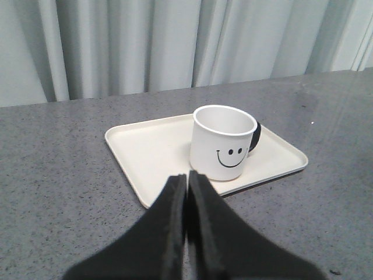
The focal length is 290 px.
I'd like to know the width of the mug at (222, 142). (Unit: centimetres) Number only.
8.5

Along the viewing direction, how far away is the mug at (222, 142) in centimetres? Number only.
38.1

